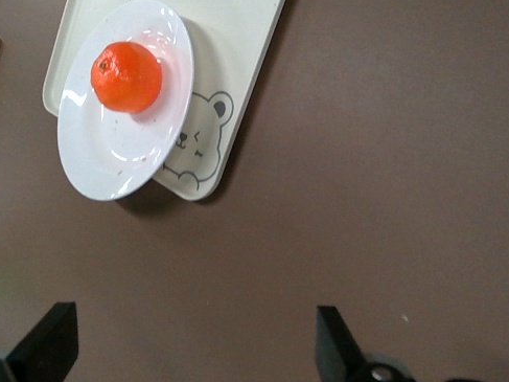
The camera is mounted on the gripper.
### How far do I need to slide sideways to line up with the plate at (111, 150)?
The off-center distance of the plate at (111, 150) from the gripper centerline is 12.4cm to the left.

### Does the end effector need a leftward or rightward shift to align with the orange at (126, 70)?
Relative to my fingers, the orange at (126, 70) is on my left.

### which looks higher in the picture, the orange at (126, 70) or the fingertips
In the picture, the orange at (126, 70) appears higher than the fingertips.

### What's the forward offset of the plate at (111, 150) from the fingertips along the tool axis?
Moving straight along its axis, the tool tip reaches the level of the plate at (111, 150) after 32.9cm.

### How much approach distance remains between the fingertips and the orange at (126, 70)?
Projected onto the approach axis, the distance from the fingertips to the orange at (126, 70) comes to 26.6cm.

